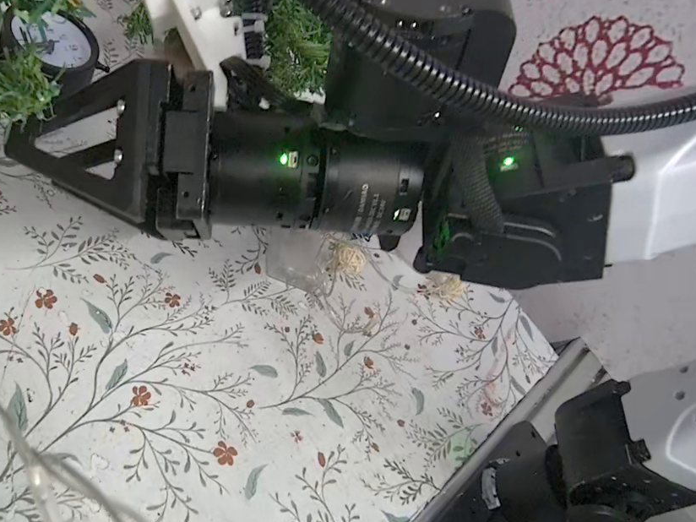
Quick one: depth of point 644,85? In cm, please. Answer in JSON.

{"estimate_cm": 73.5}

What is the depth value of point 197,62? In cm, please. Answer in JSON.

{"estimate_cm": 29.9}

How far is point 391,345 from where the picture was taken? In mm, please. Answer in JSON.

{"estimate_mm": 571}

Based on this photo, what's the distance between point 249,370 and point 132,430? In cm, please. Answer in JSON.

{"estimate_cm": 11.5}

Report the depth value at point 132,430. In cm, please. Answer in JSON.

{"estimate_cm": 35.3}

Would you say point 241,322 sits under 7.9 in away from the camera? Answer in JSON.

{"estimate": false}

